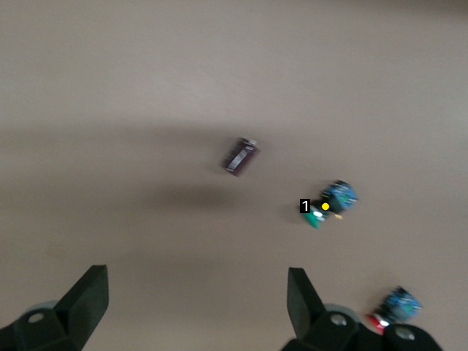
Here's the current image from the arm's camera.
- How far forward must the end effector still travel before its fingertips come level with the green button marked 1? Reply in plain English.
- 11.2 inches from the fingertips.
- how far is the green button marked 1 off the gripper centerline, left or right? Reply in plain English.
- 6.7 inches to the right, roughly.
